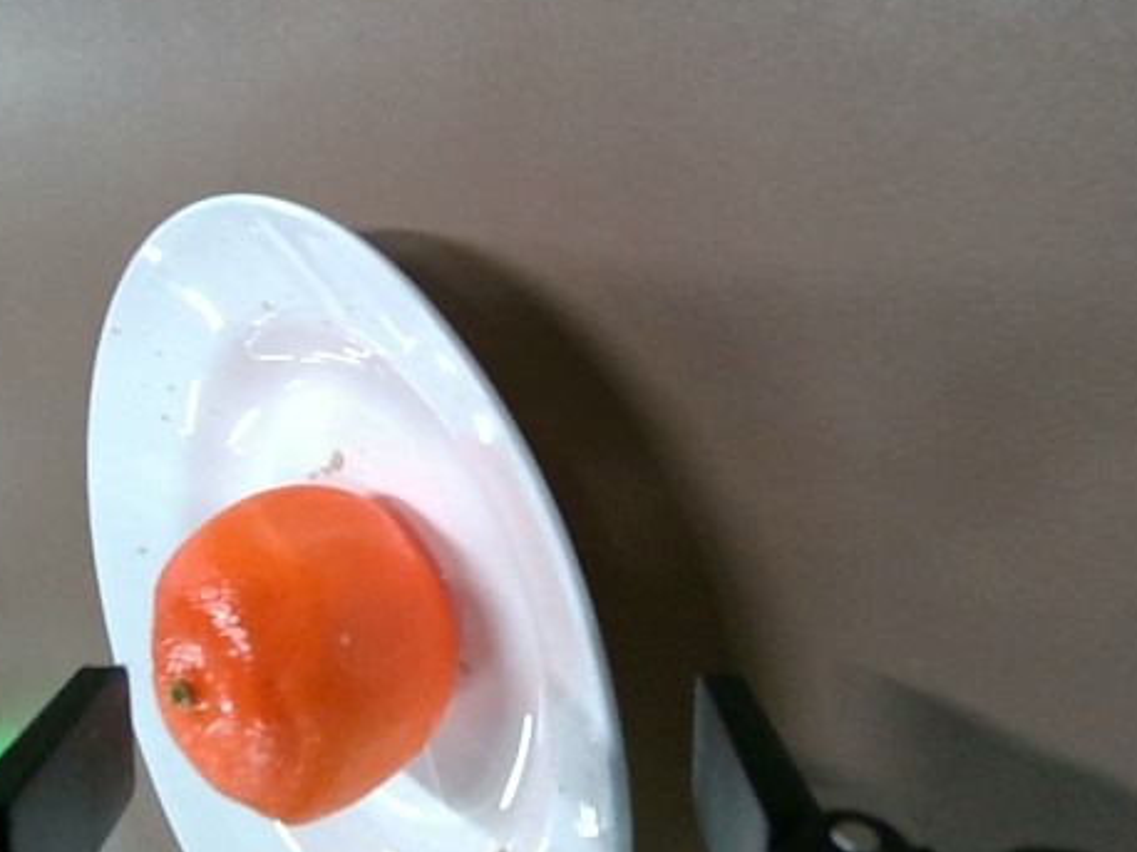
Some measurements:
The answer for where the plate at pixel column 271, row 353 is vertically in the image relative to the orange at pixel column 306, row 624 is up.
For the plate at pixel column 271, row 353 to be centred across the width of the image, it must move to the right.
